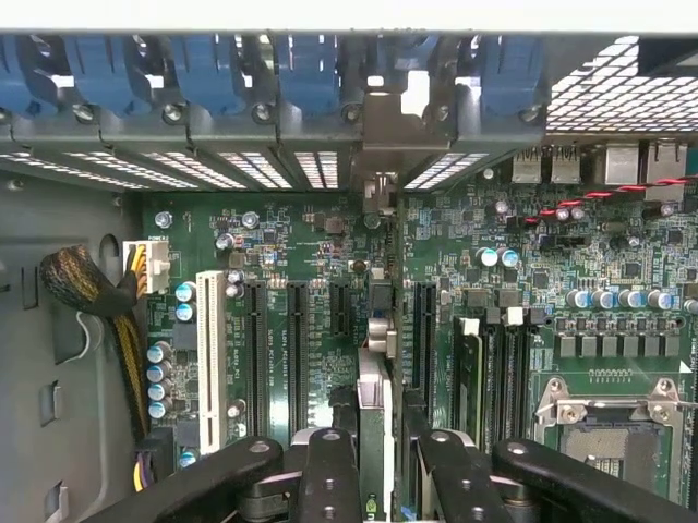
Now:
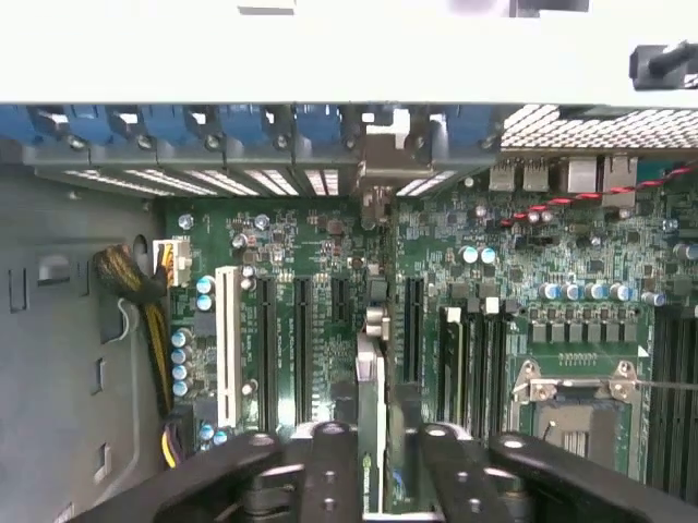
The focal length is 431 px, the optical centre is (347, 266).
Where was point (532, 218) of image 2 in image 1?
[561, 215]
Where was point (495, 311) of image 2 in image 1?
[519, 321]
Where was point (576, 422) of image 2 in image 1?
[609, 447]
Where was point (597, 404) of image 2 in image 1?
[633, 428]
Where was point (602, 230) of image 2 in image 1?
[640, 229]
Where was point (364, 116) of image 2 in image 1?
[370, 79]
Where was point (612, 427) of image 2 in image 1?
[650, 453]
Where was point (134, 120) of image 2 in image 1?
[69, 83]
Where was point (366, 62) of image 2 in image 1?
out of view
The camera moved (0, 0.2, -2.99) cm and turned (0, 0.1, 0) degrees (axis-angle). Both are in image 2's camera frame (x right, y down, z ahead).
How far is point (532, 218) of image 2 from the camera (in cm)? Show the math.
Same point in image 1: (561, 215)
Lens distortion: small
Without the rotation = (561, 215) rotated by (0, -0.1, 0) degrees = (560, 215)
Disparity in x = 560 − 532 = 28 px
Pixels from centre = 560 − 347 = 213 px
Depth = (focal length × move right − pixels from centre × move ahead) / disparity = (431 × 0 − 213 × (-2.99)) / 28 = (0 − (-636.87)) / 28 = 636.87 / 28 = 22.7 cm
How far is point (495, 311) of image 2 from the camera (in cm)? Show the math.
Same point in image 1: (519, 321)
Lens distortion: small
Without the rotation = (519, 321) rotated by (0, -0.1, 0) degrees = (518, 321)
Disparity in x = 518 − 495 = 23 px
Pixels from centre = 518 − 347 = 171 px
Depth = (focal length × move right − pixels from centre × move ahead) / disparity = (431 × 0 − 171 × (-2.99)) / 23 = (0 − (-511.29)) / 23 = 511.29 / 23 = 22.2 cm
